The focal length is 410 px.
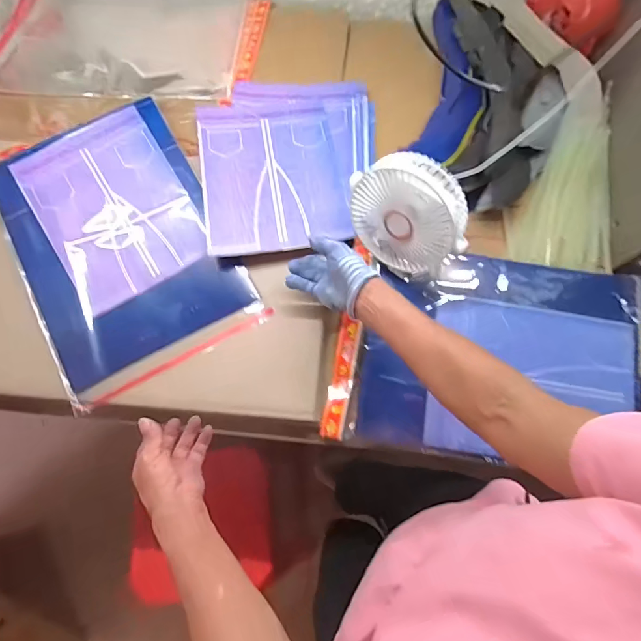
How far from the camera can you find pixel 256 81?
2.479ft

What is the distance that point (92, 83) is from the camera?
754mm

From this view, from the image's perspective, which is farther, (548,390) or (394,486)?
(394,486)

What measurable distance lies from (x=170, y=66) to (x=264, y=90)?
0.636 ft

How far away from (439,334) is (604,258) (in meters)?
0.396

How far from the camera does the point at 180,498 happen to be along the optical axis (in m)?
0.431

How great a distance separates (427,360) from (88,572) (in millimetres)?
1282

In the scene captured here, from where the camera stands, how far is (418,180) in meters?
0.464

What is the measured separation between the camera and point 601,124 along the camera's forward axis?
2.132 feet

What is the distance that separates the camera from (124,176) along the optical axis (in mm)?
649

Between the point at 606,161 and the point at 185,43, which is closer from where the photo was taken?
the point at 606,161

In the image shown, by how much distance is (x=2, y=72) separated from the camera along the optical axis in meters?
0.749

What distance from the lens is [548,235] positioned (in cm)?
61.6

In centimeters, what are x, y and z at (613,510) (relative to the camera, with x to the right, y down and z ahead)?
(16.5, 10.7, 22.5)

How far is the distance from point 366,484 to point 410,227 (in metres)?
0.911

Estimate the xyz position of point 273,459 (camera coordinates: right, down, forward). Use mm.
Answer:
(-100, 300, 894)

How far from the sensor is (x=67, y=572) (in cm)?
116.4

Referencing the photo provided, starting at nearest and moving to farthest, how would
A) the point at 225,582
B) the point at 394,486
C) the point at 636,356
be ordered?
the point at 225,582, the point at 636,356, the point at 394,486

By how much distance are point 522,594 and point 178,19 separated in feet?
3.302

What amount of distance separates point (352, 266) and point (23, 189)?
1.724 ft

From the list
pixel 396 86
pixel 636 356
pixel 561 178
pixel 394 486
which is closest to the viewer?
pixel 636 356

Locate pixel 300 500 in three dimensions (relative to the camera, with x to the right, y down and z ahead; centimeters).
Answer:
(-4.6, 44.0, 101.1)
